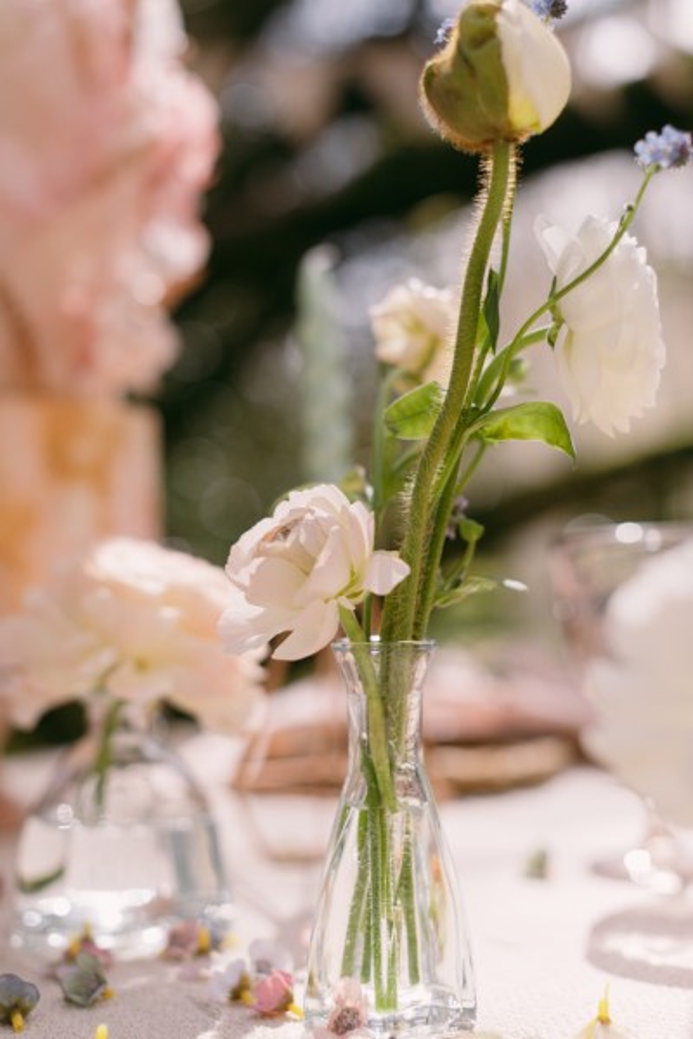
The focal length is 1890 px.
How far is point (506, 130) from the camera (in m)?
0.598
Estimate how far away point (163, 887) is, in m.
0.786
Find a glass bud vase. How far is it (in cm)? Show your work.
Position in the image: (388, 870)
Edge pixels: (382, 645), (392, 1032)
Apparent span = √((392 - 382)² + (1032 - 645)²) = 387 px
Physical span ≈ 12.8 cm
Depth = focal length × physical span / apparent span = 1890 × 12.8 / 387 = 62.5 cm
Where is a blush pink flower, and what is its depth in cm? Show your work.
Position in the image: (304, 572)
Edge pixels: (226, 645), (371, 513)
Apparent span = √((371 - 226)² + (645 - 513)²) = 196 px
Physical span ≈ 6.2 cm
Depth = focal length × physical span / apparent span = 1890 × 6.2 / 196 = 59.8 cm
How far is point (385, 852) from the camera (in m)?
0.616
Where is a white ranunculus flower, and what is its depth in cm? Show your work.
Position in the image: (605, 324)
Edge pixels: (588, 217), (624, 432)
Apparent span = √((624 - 588)² + (432 - 217)²) = 218 px
Physical span ≈ 7.0 cm
Depth = focal length × physical span / apparent span = 1890 × 7.0 / 218 = 60.7 cm
